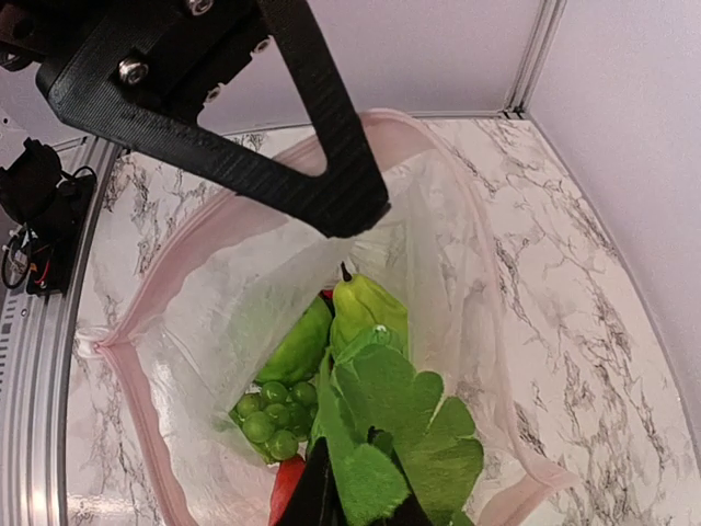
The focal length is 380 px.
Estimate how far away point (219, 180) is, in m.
0.08
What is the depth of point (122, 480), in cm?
27.3
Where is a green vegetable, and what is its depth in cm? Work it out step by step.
Pixel: (296, 361)
Edges: (279, 382), (330, 314)
Apparent size = √((330 - 279)² + (382 - 314)²) = 85 px
Real size ≈ 5.7 cm
Depth = focal length × real size / apparent size = 380 × 5.7 / 85 = 25.5 cm
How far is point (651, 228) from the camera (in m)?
0.39
